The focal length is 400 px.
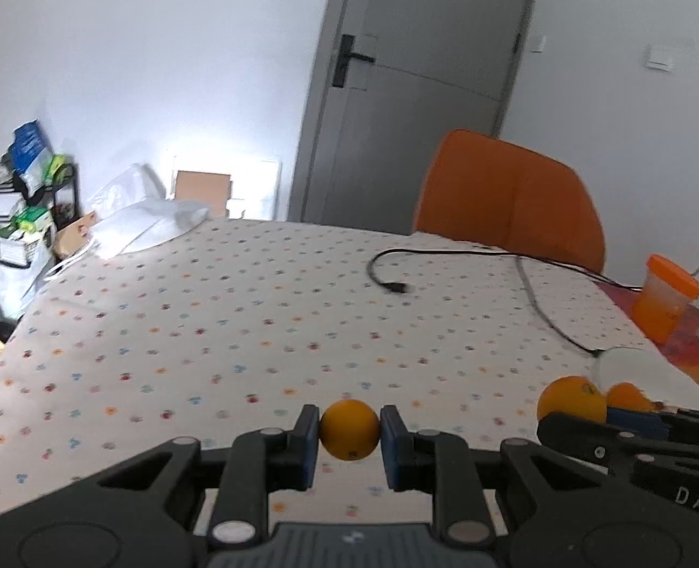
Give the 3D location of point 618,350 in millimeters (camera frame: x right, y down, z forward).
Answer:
(261, 58, 321)

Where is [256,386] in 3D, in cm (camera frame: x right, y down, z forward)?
(-6.2, 6.7, 25.6)

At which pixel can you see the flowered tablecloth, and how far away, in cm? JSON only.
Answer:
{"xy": [249, 316], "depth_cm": 32.4}

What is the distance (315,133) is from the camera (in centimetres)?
158.9

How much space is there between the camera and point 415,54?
4.826 ft

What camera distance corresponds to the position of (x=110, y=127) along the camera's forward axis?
4.594 feet

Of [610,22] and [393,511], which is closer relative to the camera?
[393,511]

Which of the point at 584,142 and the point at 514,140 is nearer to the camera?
the point at 584,142

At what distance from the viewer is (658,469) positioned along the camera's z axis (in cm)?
9.2

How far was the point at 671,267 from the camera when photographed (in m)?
0.446

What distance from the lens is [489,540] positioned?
53 millimetres

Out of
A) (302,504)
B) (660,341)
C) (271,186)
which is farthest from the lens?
(271,186)

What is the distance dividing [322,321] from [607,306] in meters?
0.438

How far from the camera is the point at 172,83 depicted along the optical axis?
1375 millimetres

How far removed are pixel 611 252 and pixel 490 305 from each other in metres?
0.907

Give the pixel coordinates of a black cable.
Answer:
(464,253)

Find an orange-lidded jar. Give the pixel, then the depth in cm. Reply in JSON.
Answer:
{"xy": [665, 297], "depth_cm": 43.6}

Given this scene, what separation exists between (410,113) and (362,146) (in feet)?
0.839

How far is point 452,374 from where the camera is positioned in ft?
1.008

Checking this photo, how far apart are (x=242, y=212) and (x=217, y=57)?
2.242 ft

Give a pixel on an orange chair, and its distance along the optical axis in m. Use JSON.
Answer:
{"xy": [513, 202], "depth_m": 0.802}
